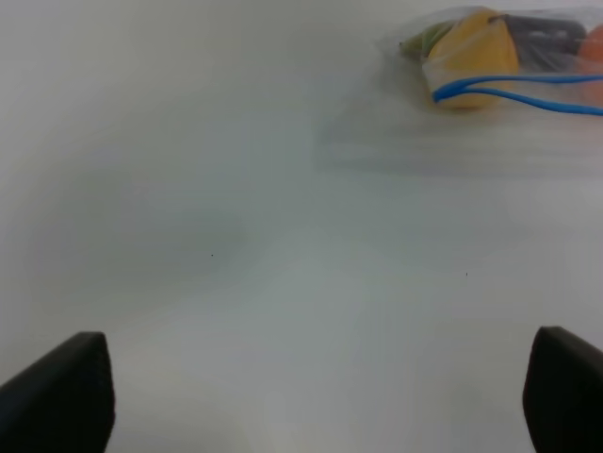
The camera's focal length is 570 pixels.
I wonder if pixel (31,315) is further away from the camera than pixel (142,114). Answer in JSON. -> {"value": false}
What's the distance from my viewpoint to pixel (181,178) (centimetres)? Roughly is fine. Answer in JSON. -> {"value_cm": 40}
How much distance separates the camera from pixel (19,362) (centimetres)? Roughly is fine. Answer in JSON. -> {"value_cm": 31}
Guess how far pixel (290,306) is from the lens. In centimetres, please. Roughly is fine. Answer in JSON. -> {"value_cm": 33}
